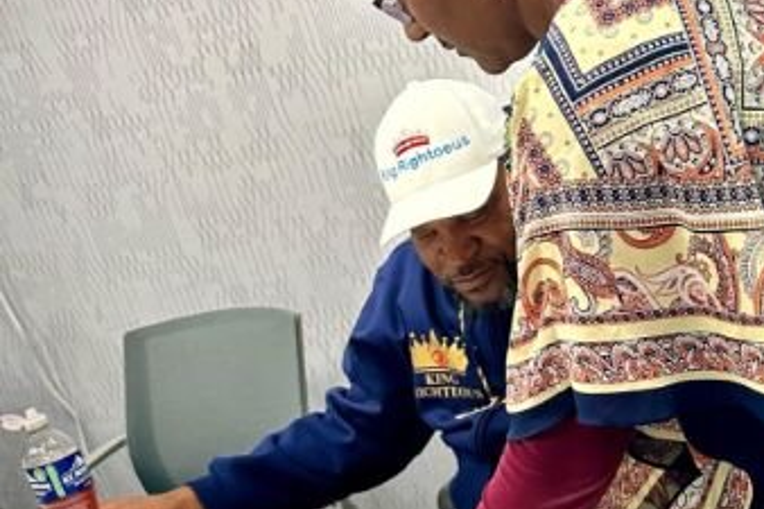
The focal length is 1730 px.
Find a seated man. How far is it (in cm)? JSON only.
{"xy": [441, 372], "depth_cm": 201.0}
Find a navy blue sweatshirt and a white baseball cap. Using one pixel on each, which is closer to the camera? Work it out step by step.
Navy blue sweatshirt: at (383, 406), depth ≈ 207.0 cm
White baseball cap: at (437, 152), depth ≈ 182.5 cm
Comparison: 182.5 < 207.0
Closer: white baseball cap
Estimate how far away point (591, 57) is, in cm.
131.3
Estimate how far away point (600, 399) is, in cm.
130.3
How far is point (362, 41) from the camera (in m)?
2.754
